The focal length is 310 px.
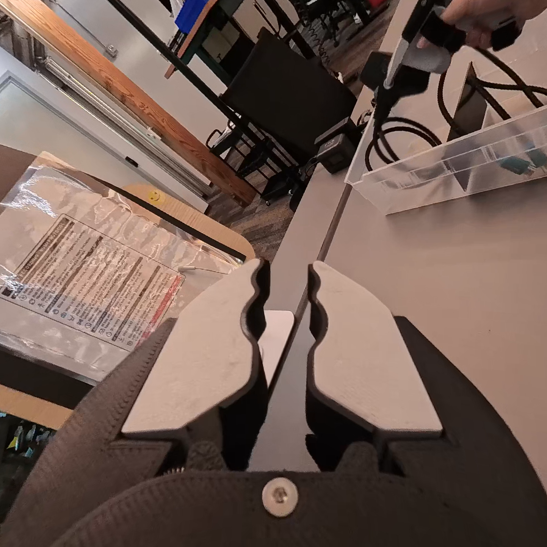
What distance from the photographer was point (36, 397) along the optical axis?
37.5cm

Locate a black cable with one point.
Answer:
[381, 110]

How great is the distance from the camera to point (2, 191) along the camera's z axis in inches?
17.44

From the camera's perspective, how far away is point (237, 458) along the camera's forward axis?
0.45 meters

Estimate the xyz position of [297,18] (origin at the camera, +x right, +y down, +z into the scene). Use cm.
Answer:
(35.5, -353.2, 435.7)

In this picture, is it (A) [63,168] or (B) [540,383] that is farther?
(A) [63,168]

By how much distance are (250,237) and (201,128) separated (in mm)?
3031

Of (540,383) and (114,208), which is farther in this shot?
(114,208)

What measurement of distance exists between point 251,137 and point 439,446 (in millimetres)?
2257

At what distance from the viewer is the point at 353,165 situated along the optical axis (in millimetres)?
491

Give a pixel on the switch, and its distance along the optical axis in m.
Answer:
(373, 68), 0.437 m

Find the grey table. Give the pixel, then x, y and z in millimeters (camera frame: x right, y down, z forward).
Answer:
(478, 314), at (226, 46, 321)

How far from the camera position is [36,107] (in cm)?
351.1

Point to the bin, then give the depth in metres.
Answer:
[438, 188], 0.424 metres

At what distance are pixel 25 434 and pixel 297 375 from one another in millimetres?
4908

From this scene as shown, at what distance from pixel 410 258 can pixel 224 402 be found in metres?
0.42

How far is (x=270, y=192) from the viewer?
9.415 ft

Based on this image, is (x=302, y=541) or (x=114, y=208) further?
(x=114, y=208)

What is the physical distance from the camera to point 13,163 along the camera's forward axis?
0.47 metres

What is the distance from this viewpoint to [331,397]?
0.07 metres

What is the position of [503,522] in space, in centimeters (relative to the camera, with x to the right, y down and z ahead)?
(3.8, 4.1, 4.6)
